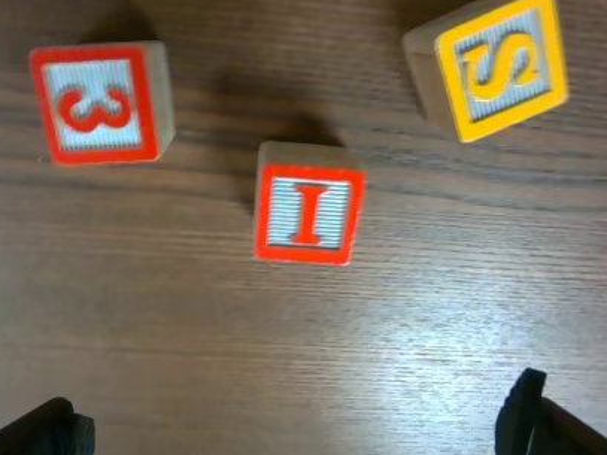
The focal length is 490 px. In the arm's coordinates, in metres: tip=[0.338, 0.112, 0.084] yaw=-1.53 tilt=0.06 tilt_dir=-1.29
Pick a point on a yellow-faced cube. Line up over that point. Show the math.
Yellow-faced cube: pixel (486, 52)
Where the gripper would land: (256, 244)
Gap right in the picture ~ 0.060 m
Gap up in the picture ~ 0.068 m
Picture right, in the arm's axes = (cos(yaw), sin(yaw)) = (cos(-1.53), sin(-1.53)) = (0.041, -0.999)
Picture up, in the arm's axes = (-sin(yaw), cos(yaw)) = (0.999, 0.041)
Move = gap right * picture right + gap up * picture up = 0.060 * (0.041, -0.999) + 0.068 * (0.999, 0.041) = (0.070, -0.057) m
Goal = tip + move = (0.338, 0.112) + (0.070, -0.057) = (0.408, 0.055) m
Distance to move = sqrt(0.070**2 + (-0.057)**2) = 0.090 m
Lined up before moving (within 0.02 m)? 0.090 >= 0.02, so no
